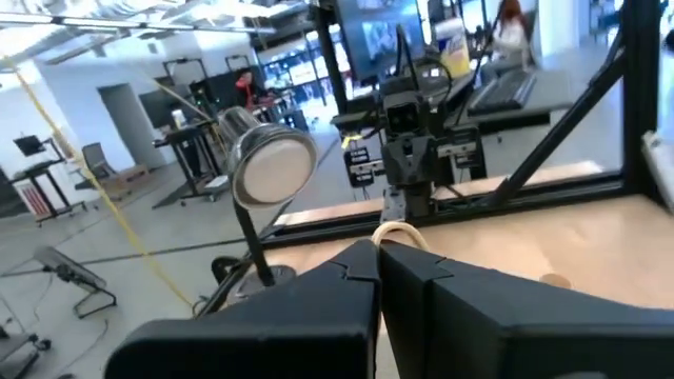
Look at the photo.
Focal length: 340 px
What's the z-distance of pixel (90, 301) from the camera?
8.7 ft
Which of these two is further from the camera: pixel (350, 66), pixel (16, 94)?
pixel (16, 94)
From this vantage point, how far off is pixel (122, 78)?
16.1 ft
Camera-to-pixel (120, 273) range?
9.8 ft
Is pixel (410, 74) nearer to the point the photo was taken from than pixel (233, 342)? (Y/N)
N
